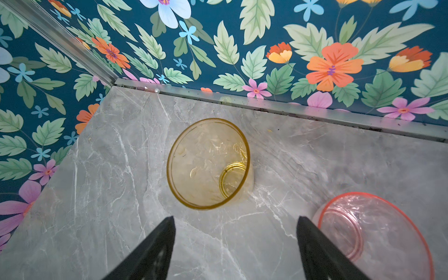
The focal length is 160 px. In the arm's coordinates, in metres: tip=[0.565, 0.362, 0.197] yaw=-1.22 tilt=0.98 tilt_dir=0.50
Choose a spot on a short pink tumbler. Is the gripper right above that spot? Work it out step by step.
Short pink tumbler: at (378, 237)
Where the gripper would land: (257, 225)
Error right in the picture ≈ 0.156 m
Error up in the picture ≈ -0.016 m
Picture right, in the arm's axes = (cos(yaw), sin(yaw)) = (cos(-1.22), sin(-1.22)) = (0.344, -0.939)
Picture up, in the arm's axes = (-sin(yaw), cos(yaw)) = (0.939, 0.344)
Move = error right × picture right + error up × picture up = 0.156 × (0.344, -0.939) + (-0.016) × (0.939, 0.344) = (0.039, -0.152) m
Goal = tip + move = (0.565, 0.362) + (0.039, -0.152) = (0.604, 0.210) m
Distance to move = √(0.039² + (-0.152)²) = 0.157 m
Lined up (within 0.02 m)? 0.157 ≥ 0.02, so no
